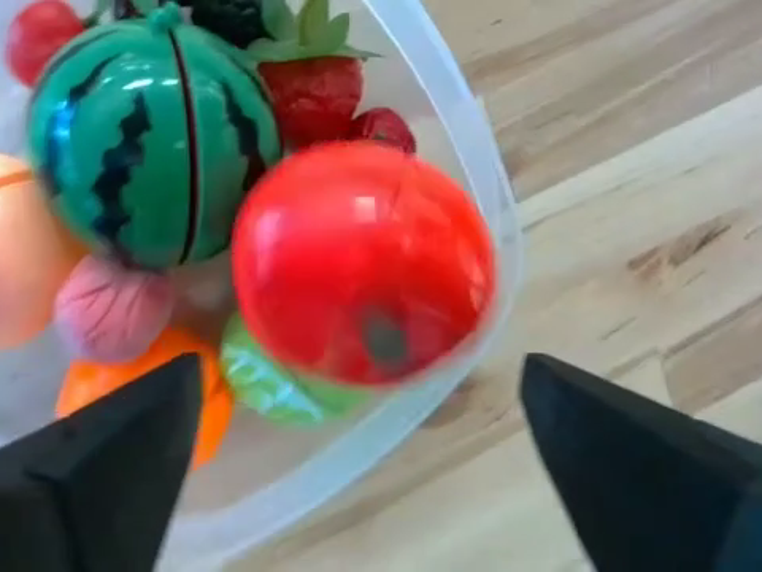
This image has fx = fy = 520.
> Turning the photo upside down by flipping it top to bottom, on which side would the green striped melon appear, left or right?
left
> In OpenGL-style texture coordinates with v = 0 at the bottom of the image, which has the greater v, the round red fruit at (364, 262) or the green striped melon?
the green striped melon
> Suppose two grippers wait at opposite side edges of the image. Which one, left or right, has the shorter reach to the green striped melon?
left
